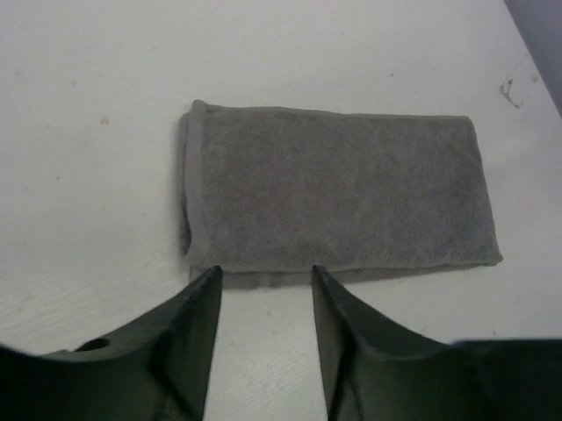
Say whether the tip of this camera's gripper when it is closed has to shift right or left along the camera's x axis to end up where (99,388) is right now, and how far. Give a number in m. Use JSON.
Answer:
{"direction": "left", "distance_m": 0.019}

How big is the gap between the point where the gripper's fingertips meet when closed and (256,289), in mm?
193

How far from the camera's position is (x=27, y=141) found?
29.6 cm

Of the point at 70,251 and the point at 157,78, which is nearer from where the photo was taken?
the point at 70,251

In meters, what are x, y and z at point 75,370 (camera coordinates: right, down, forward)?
(-0.027, 0.020, 0.043)

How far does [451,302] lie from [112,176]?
392 mm

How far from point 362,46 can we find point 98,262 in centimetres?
39.4

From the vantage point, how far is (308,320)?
34.3 centimetres

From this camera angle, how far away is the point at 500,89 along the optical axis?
508 millimetres

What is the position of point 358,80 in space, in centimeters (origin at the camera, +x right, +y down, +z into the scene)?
(9.0, -16.6, 42.6)

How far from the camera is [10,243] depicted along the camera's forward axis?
277 mm

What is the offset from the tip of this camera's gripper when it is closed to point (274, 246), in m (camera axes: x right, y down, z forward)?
(-0.004, 0.007, 0.177)

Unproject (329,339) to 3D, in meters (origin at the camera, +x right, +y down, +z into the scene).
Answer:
(0.013, 0.037, 0.100)

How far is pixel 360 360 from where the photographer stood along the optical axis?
0.063 m

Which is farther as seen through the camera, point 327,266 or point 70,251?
point 327,266

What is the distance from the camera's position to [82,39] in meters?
0.328

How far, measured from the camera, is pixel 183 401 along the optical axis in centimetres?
8.8

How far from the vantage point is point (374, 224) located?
0.371 m

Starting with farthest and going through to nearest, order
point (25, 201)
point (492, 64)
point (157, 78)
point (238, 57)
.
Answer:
point (492, 64), point (238, 57), point (157, 78), point (25, 201)

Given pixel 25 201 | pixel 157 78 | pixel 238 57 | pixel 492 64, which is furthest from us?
pixel 492 64

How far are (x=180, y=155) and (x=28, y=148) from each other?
0.418 ft

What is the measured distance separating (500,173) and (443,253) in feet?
0.602

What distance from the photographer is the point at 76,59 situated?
0.323 metres

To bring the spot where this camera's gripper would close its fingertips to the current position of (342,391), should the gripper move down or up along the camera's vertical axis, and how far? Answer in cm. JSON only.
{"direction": "down", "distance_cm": 1.8}

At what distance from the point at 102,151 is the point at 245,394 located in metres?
0.259

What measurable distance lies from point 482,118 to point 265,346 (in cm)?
42.8
